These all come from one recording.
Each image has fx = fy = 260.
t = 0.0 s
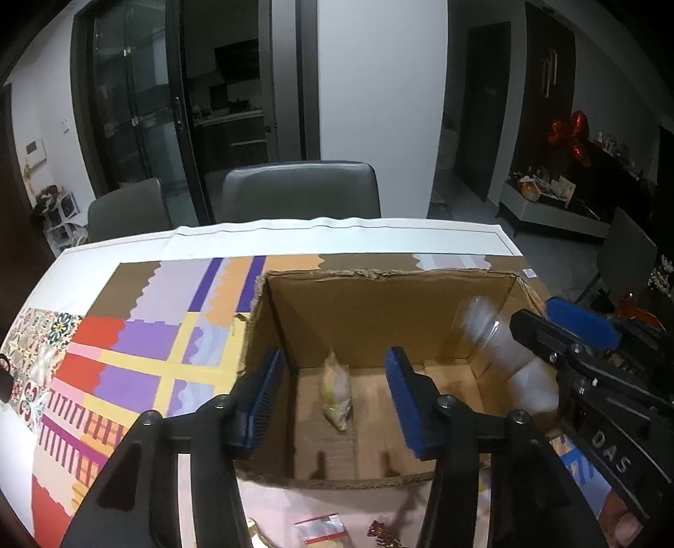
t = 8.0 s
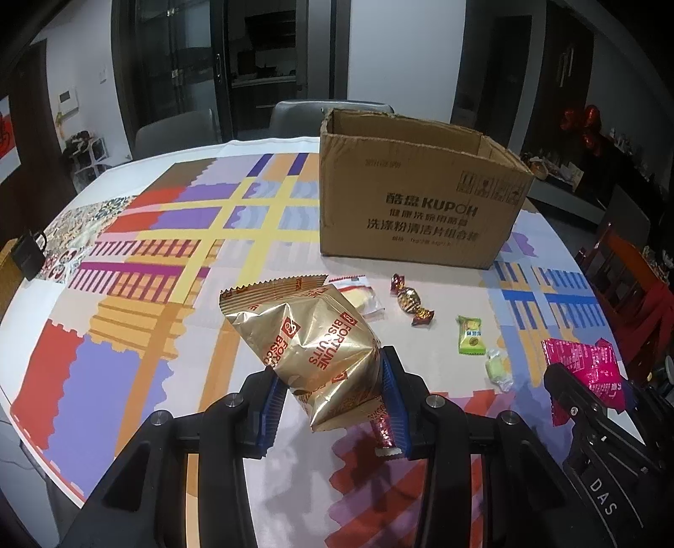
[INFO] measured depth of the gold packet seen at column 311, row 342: 9cm
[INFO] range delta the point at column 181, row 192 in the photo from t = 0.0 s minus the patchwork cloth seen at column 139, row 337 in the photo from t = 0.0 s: 102cm
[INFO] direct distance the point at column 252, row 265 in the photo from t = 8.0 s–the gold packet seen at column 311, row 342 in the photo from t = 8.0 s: 24cm
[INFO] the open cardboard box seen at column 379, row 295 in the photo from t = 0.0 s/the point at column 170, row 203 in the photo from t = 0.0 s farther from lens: the point at column 170, row 203 in the photo from t = 0.0 s
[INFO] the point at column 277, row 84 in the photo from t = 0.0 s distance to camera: 101cm
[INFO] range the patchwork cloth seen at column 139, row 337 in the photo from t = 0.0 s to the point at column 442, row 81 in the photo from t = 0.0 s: 141cm
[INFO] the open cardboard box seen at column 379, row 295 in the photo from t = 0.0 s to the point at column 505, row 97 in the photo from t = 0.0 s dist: 275cm
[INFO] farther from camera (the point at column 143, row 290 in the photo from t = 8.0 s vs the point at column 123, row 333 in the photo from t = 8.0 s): the point at column 143, row 290 in the photo from t = 8.0 s
